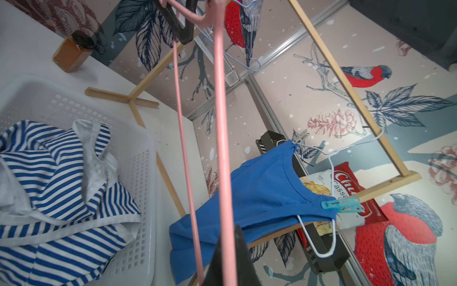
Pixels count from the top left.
(1) If the gripper traveled in a straight line from the camera to each object, which trip would be longer, the teal clothespin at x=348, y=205 or the amber jar?
Solution: the amber jar
(2) Suppose a pointer is wrongly resting on the amber jar instead of the teal clothespin. To fix it, should it slide right or left in the picture?
Solution: right
(3) If this photo were printed on clear film and viewed from the back, would the teal clothespin be on the left or right of the amber jar?
Solution: left
(4) If this photo were converted to a disparity image with closer points shown lighter, which would be darker, the teal clothespin or the amber jar?
Solution: the amber jar
